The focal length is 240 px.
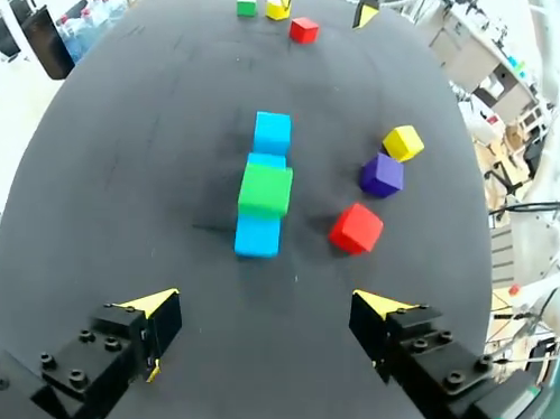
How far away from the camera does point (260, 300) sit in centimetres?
17.9

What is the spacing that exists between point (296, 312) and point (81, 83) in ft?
1.321

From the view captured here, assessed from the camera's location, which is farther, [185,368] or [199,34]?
[199,34]

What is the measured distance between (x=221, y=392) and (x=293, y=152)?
22.9cm

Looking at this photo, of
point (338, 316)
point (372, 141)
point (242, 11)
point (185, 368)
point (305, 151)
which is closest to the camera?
point (185, 368)

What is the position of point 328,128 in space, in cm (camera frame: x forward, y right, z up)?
(24.3, 5.3, 8.8)

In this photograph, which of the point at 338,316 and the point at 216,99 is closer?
the point at 338,316

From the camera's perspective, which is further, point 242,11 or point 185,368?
point 242,11

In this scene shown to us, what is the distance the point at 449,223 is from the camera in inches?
9.37

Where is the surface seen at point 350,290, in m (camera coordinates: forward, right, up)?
(0.194, 0.063, -0.072)

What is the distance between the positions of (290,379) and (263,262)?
0.106m

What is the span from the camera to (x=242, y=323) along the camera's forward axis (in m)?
0.171

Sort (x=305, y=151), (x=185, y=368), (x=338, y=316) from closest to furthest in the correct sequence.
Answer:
1. (x=185, y=368)
2. (x=338, y=316)
3. (x=305, y=151)

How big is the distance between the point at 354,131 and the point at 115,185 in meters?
0.257

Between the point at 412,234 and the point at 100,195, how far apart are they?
1.042ft

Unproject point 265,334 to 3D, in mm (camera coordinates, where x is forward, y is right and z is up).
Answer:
(171, -10, -100)

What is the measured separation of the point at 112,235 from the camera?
17.0 cm

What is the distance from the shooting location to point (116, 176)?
0.611 feet

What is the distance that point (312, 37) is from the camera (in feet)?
0.933

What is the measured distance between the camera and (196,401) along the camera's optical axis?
14.0 centimetres

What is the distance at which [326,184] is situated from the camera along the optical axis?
221mm

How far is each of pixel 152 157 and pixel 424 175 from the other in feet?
1.005

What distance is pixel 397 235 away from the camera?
0.219 m
